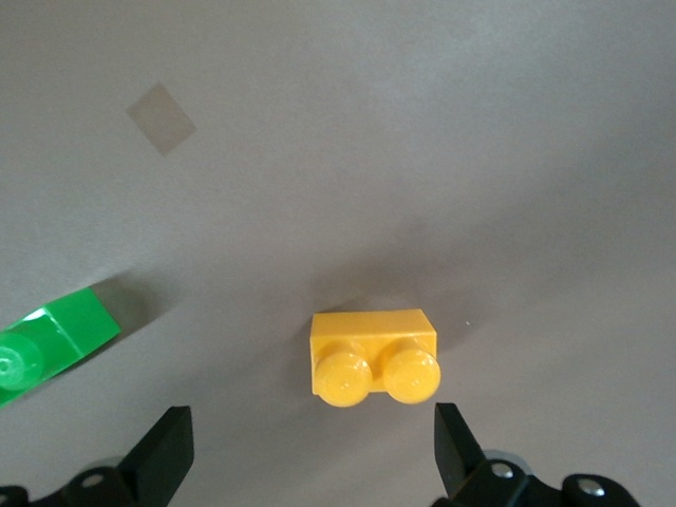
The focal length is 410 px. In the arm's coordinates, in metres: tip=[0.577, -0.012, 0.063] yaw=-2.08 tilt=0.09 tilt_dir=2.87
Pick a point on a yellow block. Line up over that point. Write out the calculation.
Yellow block: pixel (372, 358)
Going straight down, the gripper lands at: (317, 388)
Offset right in the picture ≈ 0.026 m
Offset up in the picture ≈ 0.007 m
Picture right, in the arm's axes = (cos(yaw), sin(yaw)) = (cos(-2.08), sin(-2.08)) = (-0.487, -0.873)
Picture up, in the arm's axes = (-sin(yaw), cos(yaw)) = (0.873, -0.487)
Move = offset right × picture right + offset up × picture up = 0.026 × (-0.487, -0.873) + 0.007 × (0.873, -0.487) = (-0.007, -0.026) m
Target = tip + move = (0.577, -0.012) + (-0.007, -0.026) = (0.570, -0.038) m
Distance to move = √((-0.007)² + (-0.026)²) = 0.027 m
Lined up before the move (within 0.02 m)? 0.027 ≥ 0.02, so no
